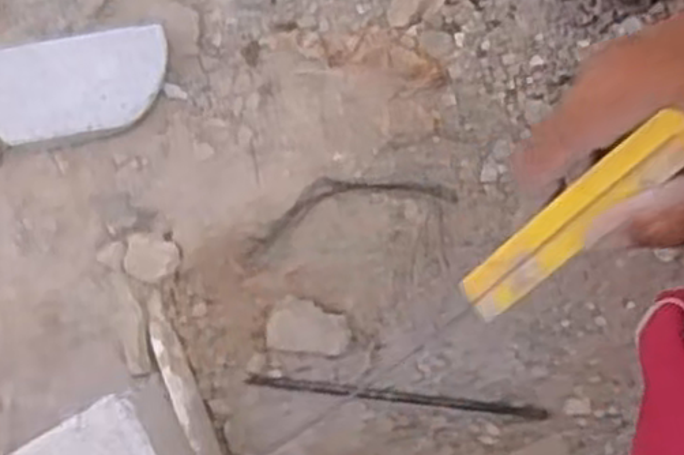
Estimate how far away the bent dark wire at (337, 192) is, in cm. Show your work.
Endpoints: (245, 253), (454, 192)
True size ≈ 15.6 cm
Size in the image = √((454 - 245)² + (253 - 192)²) = 218 px
Focal length ≈ 950 px
Distance from the camera = focal length · true size / size in the image = 950 · 15.6 / 218 = 68.0 cm
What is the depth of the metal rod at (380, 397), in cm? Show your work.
Endpoints: (245, 377), (551, 416)
True size ≈ 21.1 cm
Size in the image = √((551 - 245)² + (416 - 377)²) = 308 px
Distance from the camera = focal length · true size / size in the image = 950 · 21.1 / 308 = 65.1 cm
